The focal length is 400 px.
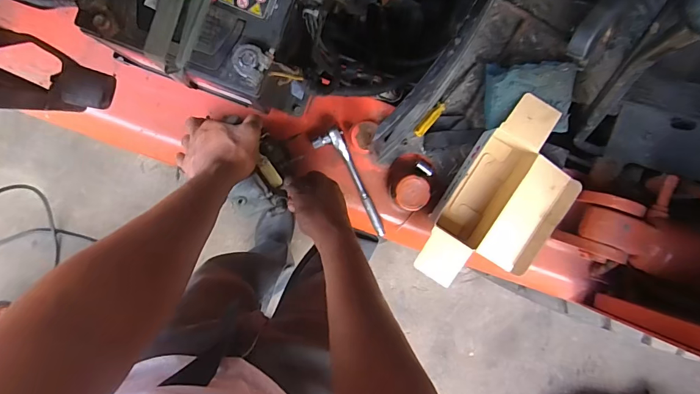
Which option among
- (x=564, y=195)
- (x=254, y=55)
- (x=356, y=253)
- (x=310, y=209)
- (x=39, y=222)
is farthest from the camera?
(x=39, y=222)

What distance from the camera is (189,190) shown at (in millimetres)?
428

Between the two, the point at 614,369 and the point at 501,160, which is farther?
the point at 614,369

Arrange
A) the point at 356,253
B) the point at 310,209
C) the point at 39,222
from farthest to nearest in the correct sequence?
1. the point at 39,222
2. the point at 310,209
3. the point at 356,253

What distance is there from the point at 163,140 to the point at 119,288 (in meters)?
0.369

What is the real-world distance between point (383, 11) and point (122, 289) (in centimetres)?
62.7

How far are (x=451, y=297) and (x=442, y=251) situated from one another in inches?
33.62

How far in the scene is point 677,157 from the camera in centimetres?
66.3

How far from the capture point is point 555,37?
654 mm

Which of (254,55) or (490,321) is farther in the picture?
(490,321)

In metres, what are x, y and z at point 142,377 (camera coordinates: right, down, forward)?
(-0.206, 0.179, 0.417)

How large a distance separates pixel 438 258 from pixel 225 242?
2.774ft

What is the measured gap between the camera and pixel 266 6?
40.0 cm

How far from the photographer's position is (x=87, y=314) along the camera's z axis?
28.2 centimetres

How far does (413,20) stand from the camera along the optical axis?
78.1cm

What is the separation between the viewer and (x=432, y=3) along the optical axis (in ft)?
2.482

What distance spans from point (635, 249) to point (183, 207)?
58.9 centimetres

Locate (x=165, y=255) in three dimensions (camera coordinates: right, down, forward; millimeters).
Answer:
(-159, 50, 354)

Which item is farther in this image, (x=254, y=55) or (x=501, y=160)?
(x=501, y=160)

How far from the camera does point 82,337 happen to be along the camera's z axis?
0.275 meters

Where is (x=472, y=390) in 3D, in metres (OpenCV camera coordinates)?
(0.431, 0.674, 1.449)

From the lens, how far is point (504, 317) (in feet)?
4.736

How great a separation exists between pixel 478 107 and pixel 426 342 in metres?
0.975
